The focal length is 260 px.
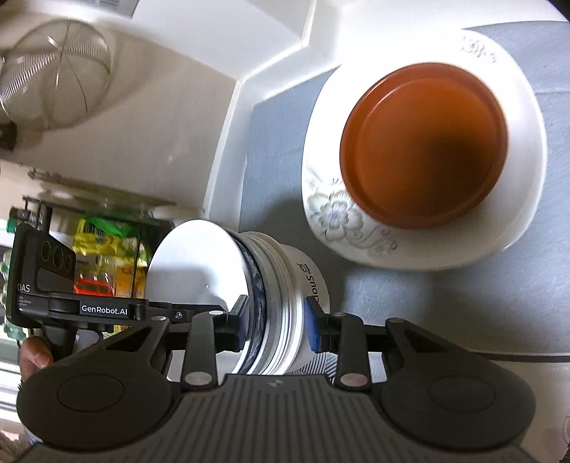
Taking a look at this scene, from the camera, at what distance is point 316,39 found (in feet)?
0.940

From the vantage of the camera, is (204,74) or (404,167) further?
(204,74)

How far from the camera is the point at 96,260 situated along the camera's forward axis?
568mm

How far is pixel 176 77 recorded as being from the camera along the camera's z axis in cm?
32.4

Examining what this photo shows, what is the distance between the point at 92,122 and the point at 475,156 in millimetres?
402

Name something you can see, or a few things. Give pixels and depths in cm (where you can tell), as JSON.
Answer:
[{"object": "plate", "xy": [331, 214], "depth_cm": 21.7}, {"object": "mat", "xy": [427, 321], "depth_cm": 16.1}, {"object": "mesh strainer", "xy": [53, 89]}]

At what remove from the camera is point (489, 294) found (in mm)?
131

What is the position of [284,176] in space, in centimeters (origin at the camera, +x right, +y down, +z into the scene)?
(0.9, -7.4, 30.6)

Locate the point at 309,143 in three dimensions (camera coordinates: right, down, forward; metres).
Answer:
(0.033, -0.094, 0.247)

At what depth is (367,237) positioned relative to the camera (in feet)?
0.615

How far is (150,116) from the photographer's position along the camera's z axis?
0.311m

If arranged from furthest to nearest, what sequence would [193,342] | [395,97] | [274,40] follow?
[274,40]
[395,97]
[193,342]

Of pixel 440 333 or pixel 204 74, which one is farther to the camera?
pixel 204 74

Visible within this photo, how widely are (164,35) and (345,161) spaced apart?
312mm

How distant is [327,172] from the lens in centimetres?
23.4

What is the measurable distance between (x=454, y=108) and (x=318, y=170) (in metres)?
0.135

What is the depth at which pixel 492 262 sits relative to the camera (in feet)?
0.436

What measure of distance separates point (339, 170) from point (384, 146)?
4.7 centimetres
